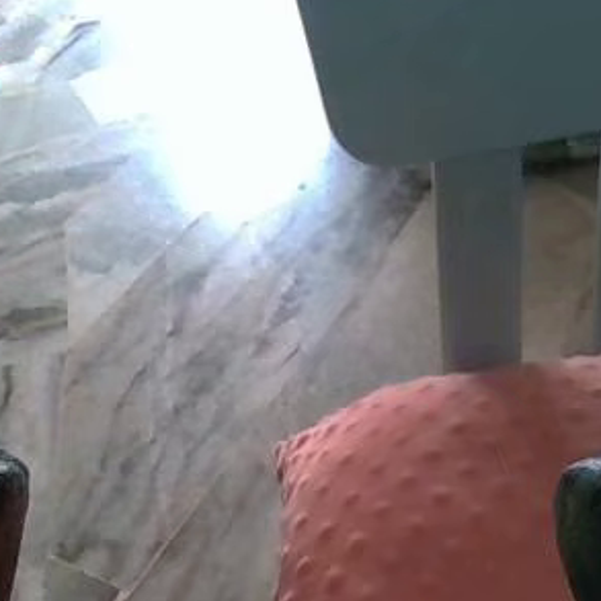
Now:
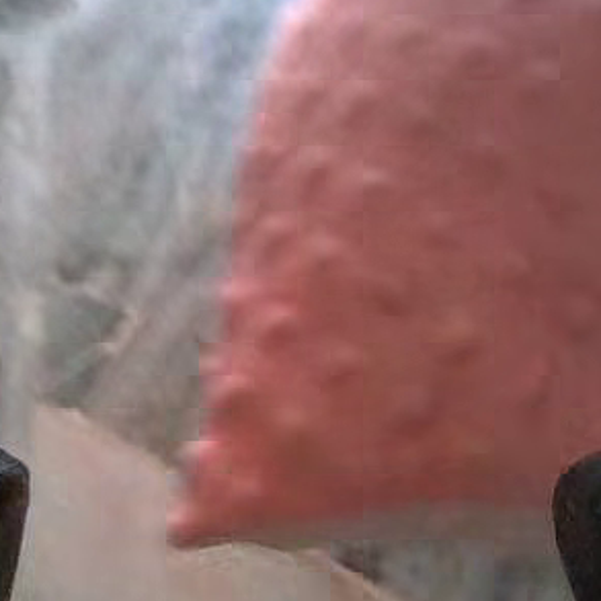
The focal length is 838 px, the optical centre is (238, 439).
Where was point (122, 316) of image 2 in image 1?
[112, 591]
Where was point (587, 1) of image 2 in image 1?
[477, 521]
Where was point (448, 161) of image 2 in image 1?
[416, 596]
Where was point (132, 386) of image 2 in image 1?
out of view
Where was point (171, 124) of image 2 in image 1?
[151, 433]
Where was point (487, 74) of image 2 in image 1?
[432, 552]
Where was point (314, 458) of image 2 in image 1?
out of view
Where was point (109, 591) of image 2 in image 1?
out of view
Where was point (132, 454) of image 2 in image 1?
out of view
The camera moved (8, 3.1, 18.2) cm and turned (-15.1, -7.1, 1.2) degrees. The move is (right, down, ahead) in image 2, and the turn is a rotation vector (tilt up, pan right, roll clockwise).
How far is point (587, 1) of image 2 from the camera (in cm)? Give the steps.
Match in image 1: (477, 521)
Lens distortion: small
With the camera's turn undone = (477, 521) rotated by (15.1, 7.1, -1.2) degrees = (597, 291)
Disparity in y = 291 - 1 = 290 px
Pixels from centre = 291 - 439 = -148 px
Depth = (focal length × move down - pixels from centre × move ahead) / disparity = (838 × 3.1 - (-148) × 18.2) / 290 = (2597.8 - (-2693.6)) / 290 = 5291.4 / 290 = 18.2 cm
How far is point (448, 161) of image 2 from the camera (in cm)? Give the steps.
Match in image 1: (416, 596)
Lens distortion: small
With the camera's turn undone = (416, 596) rotated by (15.1, 7.1, -1.2) degrees = (526, 370)
Disparity in y = 370 - 161 = 209 px
Pixels from centre = 370 - 439 = -69 px
Depth = (focal length × move down - pixels from centre × move ahead) / disparity = (838 × 3.1 - (-69) × 18.2) / 209 = (2597.8 - (-1255.8)) / 209 = 3853.6 / 209 = 18.4 cm
